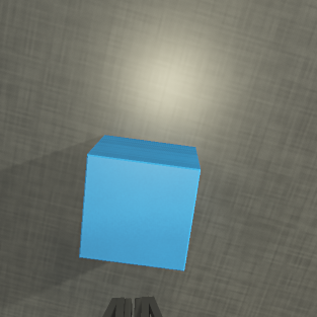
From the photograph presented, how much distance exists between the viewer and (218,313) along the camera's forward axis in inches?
9.71

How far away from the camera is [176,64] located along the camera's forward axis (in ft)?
0.709

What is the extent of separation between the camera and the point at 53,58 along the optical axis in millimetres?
218

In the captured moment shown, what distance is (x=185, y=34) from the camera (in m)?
0.213

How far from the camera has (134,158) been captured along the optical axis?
0.599ft

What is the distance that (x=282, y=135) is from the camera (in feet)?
0.728

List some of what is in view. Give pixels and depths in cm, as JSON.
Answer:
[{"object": "block", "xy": [139, 202], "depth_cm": 18.3}]

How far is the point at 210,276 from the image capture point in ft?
0.792

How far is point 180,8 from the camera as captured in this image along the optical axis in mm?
210
